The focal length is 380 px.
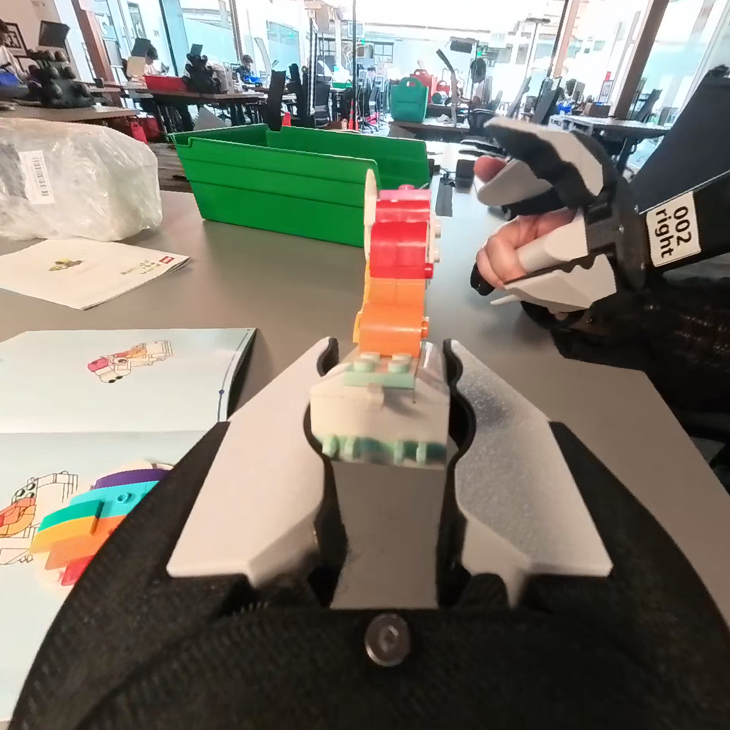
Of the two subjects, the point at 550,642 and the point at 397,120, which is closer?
the point at 550,642

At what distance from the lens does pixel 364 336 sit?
0.099m

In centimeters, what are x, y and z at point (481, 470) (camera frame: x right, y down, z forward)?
(2.5, 2.3, 7.8)

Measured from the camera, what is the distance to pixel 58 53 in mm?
2703

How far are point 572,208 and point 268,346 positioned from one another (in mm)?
236

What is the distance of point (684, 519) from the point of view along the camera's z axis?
184mm

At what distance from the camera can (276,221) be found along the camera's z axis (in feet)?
1.723

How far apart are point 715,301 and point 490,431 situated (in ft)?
1.168

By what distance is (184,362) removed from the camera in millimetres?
266

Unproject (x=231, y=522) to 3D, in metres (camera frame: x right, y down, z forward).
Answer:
(-0.024, 0.029, 0.070)

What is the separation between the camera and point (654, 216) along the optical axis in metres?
0.251

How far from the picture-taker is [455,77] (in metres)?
3.766

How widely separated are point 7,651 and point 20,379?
0.532 feet

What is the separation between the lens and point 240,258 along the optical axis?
45.9 cm

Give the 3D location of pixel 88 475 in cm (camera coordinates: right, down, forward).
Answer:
(-13.7, 5.6, 19.9)

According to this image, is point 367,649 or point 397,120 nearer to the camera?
point 367,649

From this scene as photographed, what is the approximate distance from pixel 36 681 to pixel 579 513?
0.283ft

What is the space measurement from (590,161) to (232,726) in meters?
0.277

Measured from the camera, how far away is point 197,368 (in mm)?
261

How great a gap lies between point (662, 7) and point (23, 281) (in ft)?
23.125
